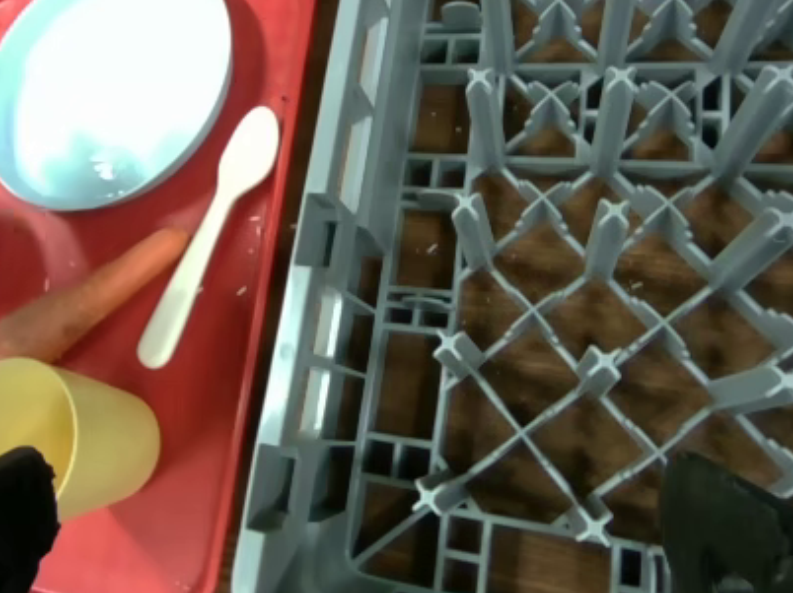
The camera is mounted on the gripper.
Question: Please estimate the fingertips' distance from the red tray at (139, 550). I need it in cm.
Answer: From the fingertips, the distance to the red tray at (139, 550) comes to 28 cm.

Question: What is the Euclidean distance from the gripper fingertips to the orange carrot at (48, 326)? I need it in cm.
Answer: From the fingertips, the distance to the orange carrot at (48, 326) comes to 30 cm.

Question: In this wrist-cam shot, is the white spoon at (249, 156) right of the fingers?
Answer: No

Question: what sideways move puts the gripper in line with the yellow cup at (26, 404)? I need it in cm.
Answer: The side-to-side move that centers the gripper on the yellow cup at (26, 404) is 16 cm left.

